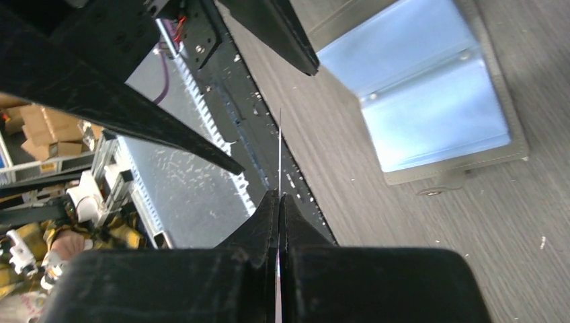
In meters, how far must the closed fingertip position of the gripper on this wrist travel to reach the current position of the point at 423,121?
0.143

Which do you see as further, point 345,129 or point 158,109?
point 345,129

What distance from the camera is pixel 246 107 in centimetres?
37.7

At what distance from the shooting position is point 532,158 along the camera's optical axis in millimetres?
195

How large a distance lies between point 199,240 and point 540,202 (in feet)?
1.682

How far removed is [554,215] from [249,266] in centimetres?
24.2

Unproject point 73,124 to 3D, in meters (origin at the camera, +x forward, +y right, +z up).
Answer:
(2.935, -2.174, 0.392)

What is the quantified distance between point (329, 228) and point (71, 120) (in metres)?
3.460

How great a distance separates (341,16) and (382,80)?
59 mm

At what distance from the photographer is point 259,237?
84 mm

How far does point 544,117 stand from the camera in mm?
185

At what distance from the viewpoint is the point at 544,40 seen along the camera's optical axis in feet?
0.577

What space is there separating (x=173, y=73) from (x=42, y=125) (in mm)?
3299

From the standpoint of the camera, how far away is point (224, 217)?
478 millimetres

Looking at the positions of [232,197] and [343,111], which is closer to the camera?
[343,111]

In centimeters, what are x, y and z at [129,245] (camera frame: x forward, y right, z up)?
(95.9, -52.3, -27.7)

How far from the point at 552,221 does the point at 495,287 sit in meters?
0.071

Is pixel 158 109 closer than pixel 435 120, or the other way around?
pixel 158 109

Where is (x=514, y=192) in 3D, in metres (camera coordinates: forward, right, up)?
(0.206, 0.163, -0.021)

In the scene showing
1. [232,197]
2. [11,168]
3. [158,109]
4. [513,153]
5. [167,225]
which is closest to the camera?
[158,109]

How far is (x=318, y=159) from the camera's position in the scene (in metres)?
0.319

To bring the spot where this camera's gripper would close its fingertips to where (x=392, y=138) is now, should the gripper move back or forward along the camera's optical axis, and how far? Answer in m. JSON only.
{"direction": "forward", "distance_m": 0.097}

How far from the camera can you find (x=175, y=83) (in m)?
0.472

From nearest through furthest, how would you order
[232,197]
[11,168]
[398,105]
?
1. [398,105]
2. [232,197]
3. [11,168]

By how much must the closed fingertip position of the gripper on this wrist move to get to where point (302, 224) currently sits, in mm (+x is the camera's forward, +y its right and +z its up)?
(-53, 8, -4)

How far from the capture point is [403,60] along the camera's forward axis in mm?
211

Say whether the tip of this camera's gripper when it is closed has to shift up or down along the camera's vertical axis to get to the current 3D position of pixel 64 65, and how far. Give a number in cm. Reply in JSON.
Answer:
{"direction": "up", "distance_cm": 4.7}
